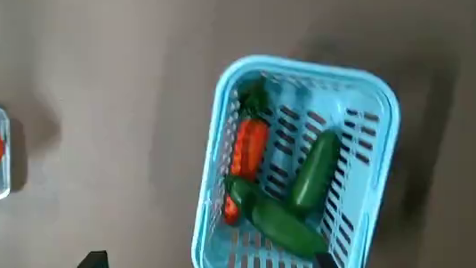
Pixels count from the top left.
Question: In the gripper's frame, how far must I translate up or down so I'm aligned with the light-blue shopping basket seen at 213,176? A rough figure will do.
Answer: 1 inch down

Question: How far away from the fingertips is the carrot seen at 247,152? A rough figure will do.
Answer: 13 inches

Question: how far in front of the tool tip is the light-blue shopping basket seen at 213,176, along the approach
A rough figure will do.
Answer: 10 inches

